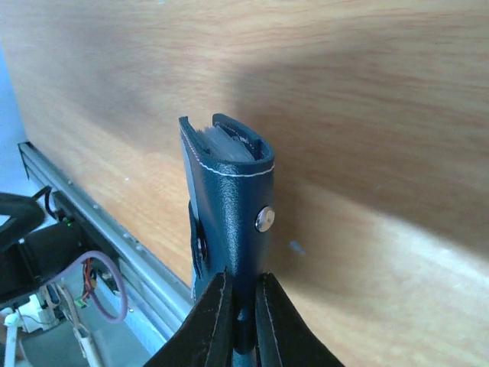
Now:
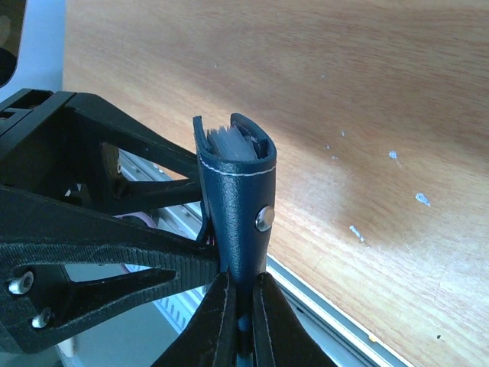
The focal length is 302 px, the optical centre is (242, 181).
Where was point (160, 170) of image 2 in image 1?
[108, 212]
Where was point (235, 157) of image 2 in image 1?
moved
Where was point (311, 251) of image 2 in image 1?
hidden
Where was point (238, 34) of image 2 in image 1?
[114, 75]
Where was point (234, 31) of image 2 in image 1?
[112, 72]
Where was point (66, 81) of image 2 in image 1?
[25, 128]
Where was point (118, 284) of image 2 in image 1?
moved
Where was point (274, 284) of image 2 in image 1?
on the gripper
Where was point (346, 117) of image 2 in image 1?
hidden
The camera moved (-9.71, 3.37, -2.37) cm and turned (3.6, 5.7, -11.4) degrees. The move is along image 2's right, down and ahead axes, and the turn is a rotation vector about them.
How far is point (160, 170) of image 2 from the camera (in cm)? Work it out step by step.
In image 1: (108, 212)
Lens distortion: small
Corrected for the turn = (108, 212) rotated by (-3.6, -5.7, 11.4) degrees = (64, 201)
Parallax in x = 64 − 160 = -96 px
Pixels from centre = 64 − 242 = -178 px
Depth = (focal length × move right − pixels from centre × move ahead) / parallax = (302 × (-9.71) − (-178) × (-2.37)) / (-96) = (-2932.42 − 421.86) / (-96) = -3354.28 / (-96) = 34.9 cm
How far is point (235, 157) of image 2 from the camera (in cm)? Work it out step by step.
In image 1: it moved, so can't triangulate
Depth ≈ 8.5 cm
